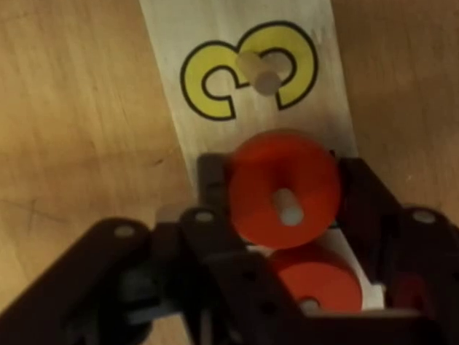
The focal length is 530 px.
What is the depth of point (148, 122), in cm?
17.6
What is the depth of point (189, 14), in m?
0.17
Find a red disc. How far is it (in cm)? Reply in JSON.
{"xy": [279, 160], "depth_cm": 16.2}
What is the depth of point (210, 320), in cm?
10.1
